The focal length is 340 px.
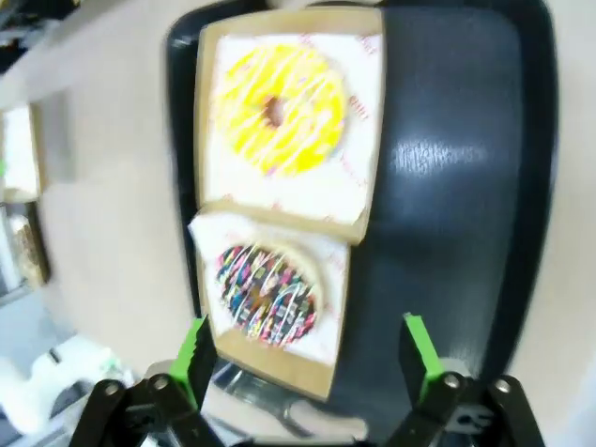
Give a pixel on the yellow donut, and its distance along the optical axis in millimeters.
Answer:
[279, 109], 208 millimeters

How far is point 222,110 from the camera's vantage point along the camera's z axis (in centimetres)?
22.5

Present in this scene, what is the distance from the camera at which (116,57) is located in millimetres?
314

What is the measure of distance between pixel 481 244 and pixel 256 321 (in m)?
0.176

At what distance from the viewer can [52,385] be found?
64.7 centimetres

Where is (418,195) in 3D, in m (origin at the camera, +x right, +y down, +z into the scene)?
(0.079, -0.019, 0.215)

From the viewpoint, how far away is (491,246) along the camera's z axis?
0.200m

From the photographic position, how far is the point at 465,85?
181 mm

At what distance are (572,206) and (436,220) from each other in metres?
0.096

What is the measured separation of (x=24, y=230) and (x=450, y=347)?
77.1cm

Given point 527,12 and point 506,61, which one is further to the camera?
point 506,61

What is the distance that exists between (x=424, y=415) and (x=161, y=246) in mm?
341

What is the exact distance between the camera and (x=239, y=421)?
1.301 feet

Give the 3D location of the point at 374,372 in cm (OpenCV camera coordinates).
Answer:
(6.5, 12.8, 26.9)

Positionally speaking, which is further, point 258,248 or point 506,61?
point 258,248

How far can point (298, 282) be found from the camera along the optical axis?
240mm

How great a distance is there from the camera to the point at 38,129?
1.497 feet
